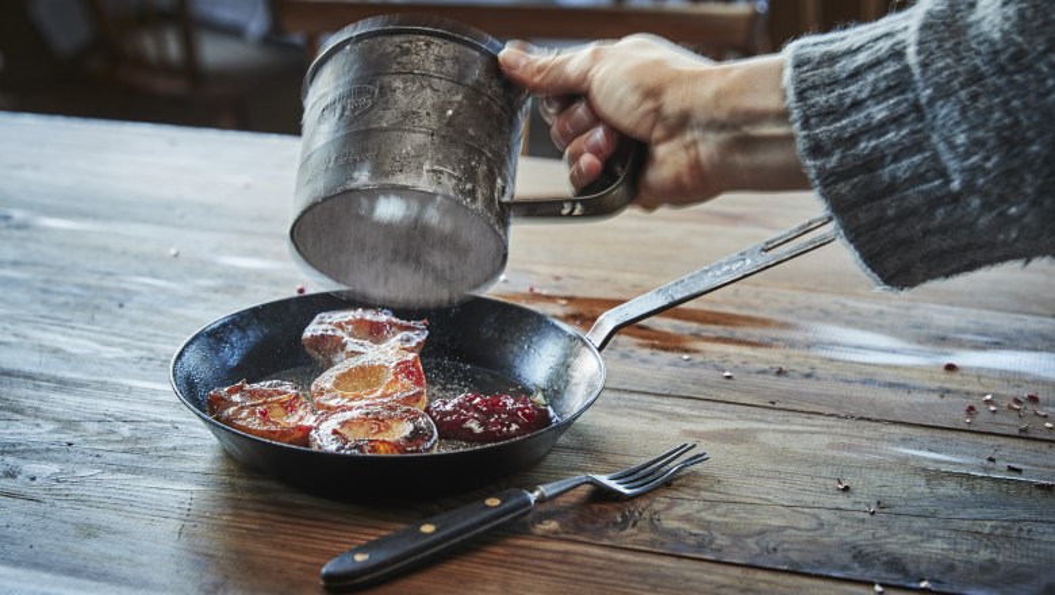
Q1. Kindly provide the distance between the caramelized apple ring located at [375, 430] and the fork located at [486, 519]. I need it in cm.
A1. 9 centimeters

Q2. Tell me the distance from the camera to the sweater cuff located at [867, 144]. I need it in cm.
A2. 76 centimeters

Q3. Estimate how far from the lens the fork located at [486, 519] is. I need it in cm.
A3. 73 centimeters

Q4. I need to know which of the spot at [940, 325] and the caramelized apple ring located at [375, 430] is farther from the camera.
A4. the spot at [940, 325]

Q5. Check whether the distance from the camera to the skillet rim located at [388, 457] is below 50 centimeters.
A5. no

